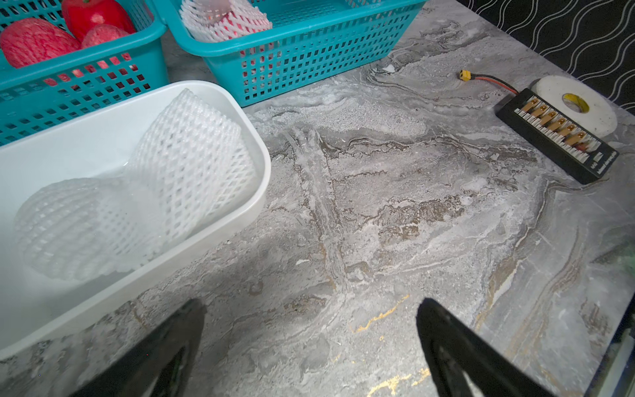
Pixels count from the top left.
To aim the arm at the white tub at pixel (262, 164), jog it 1.9 inches left and 0.5 inches up.
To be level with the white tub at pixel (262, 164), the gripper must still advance 5.2 inches.
